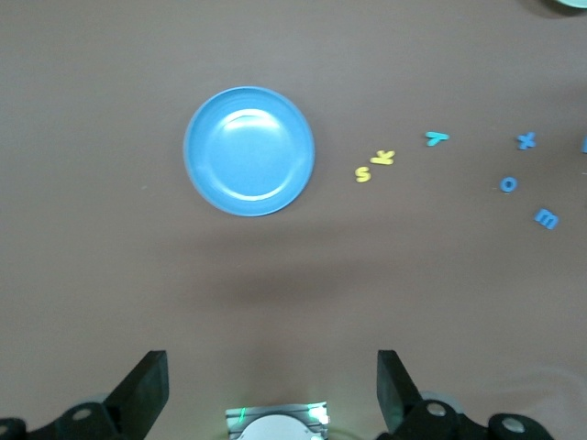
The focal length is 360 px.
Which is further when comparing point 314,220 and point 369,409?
point 369,409

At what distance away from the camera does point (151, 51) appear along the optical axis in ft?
1.75

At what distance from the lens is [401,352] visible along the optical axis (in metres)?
0.67

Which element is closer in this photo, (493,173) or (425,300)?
(493,173)

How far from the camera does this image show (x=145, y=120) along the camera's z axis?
0.55 metres

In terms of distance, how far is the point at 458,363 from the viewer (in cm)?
67.7

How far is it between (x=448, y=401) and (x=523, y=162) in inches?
18.64

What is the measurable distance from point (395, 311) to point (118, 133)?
559 mm

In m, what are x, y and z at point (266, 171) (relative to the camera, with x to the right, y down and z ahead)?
(-0.048, -0.084, 0.574)

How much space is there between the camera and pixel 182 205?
587 millimetres

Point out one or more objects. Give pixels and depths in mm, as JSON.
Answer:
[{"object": "blue plate", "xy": [249, 151], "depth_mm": 566}]

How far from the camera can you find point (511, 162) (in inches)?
23.32

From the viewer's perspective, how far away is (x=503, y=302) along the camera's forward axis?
25.64 inches

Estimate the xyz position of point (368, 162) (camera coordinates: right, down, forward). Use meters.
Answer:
(0.118, -0.101, 0.583)

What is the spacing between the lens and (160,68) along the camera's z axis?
53.8 cm

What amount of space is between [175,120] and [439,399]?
27.79 inches

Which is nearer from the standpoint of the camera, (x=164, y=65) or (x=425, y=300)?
(x=164, y=65)

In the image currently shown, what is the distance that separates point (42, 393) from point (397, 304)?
2.223 ft
